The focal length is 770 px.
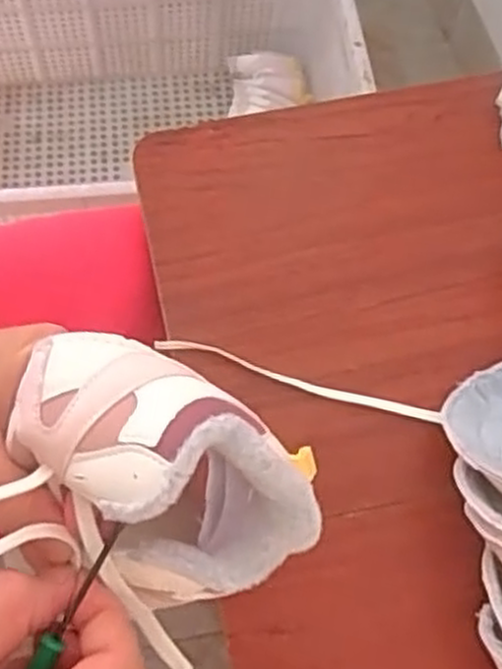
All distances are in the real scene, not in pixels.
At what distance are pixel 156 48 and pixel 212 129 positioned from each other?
0.66 meters

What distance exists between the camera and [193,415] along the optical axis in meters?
0.26

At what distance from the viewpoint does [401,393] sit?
0.50 m

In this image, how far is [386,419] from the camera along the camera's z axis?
0.49 meters

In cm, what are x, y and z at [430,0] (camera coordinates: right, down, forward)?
(31.9, -59.3, 132.4)

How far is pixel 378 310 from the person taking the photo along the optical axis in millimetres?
527

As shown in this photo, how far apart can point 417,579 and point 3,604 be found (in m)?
0.28

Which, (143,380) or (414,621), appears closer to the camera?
(143,380)

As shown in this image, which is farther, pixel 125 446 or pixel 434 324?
pixel 434 324

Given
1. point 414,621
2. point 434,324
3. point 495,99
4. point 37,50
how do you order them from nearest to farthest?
point 414,621, point 434,324, point 495,99, point 37,50

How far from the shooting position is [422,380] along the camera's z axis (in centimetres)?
50.8

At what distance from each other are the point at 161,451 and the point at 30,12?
38.87 inches

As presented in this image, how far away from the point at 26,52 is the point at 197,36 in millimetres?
271

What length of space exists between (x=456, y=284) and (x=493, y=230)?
0.05 meters

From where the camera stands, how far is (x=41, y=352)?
0.28 metres

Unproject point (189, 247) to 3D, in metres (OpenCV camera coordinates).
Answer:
(-0.043, -0.062, 0.530)

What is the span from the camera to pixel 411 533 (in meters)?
0.47

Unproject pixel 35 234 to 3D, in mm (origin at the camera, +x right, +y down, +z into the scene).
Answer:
(-160, -74, 552)

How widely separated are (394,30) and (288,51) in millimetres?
332

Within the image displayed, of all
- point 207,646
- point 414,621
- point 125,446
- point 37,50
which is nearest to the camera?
point 125,446

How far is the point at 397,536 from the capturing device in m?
0.47

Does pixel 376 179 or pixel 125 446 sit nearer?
pixel 125 446

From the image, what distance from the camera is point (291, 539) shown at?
0.898 feet
